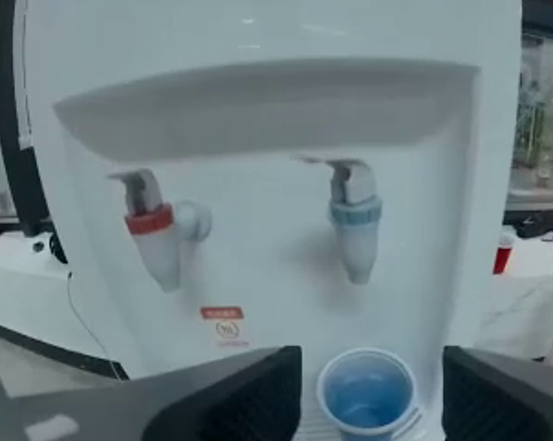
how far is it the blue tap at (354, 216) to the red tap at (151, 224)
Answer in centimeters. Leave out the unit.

9.8

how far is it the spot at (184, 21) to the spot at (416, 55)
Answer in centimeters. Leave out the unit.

10.7

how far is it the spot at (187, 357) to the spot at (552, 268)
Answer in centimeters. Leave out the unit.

73.3

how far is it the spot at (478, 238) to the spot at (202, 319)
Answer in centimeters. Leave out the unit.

20.7

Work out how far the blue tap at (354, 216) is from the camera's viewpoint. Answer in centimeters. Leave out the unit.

11.8

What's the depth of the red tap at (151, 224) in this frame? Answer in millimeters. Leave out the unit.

141

